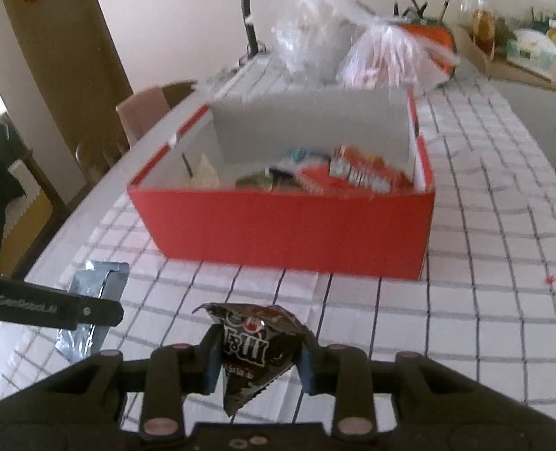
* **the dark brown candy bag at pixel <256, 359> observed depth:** 11.6 centimeters.
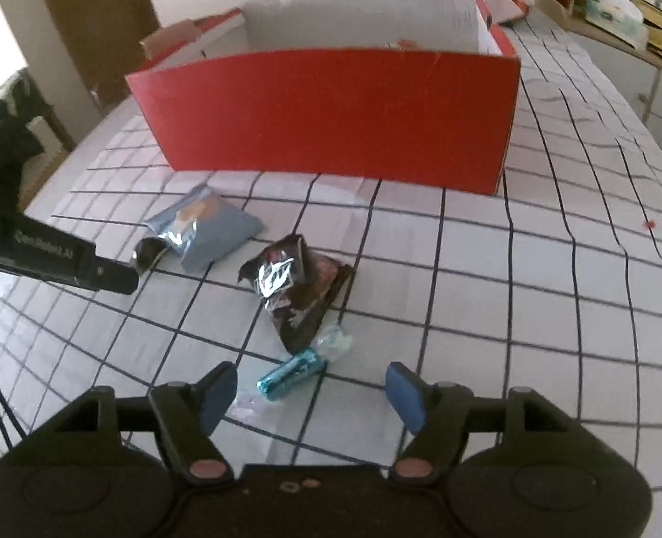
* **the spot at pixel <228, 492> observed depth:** 4.8 centimeters.
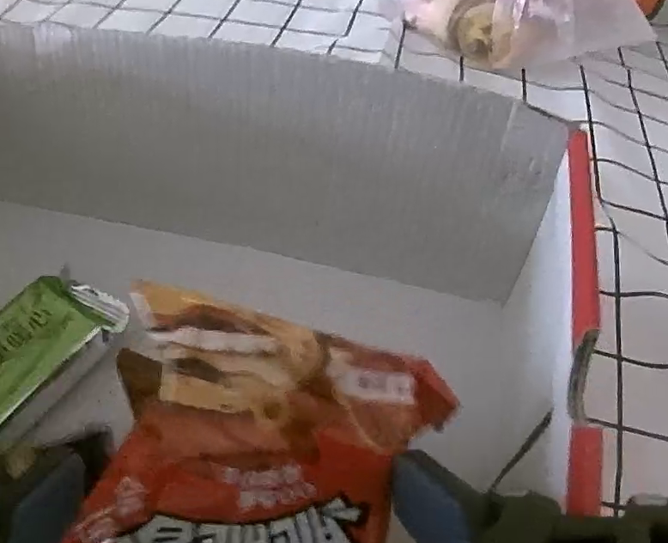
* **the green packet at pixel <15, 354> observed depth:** 22.9 centimeters.
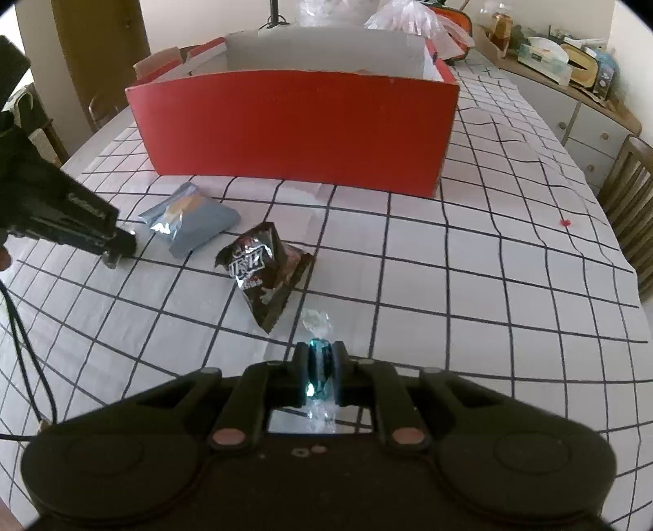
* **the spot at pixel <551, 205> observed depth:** 24.3 centimeters.
